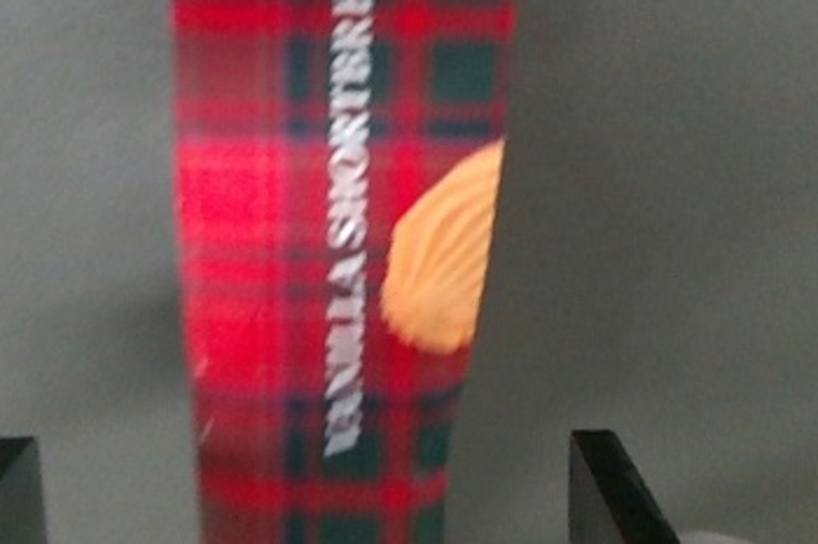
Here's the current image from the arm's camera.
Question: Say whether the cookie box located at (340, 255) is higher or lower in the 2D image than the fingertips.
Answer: higher

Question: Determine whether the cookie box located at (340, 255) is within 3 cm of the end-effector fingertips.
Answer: no

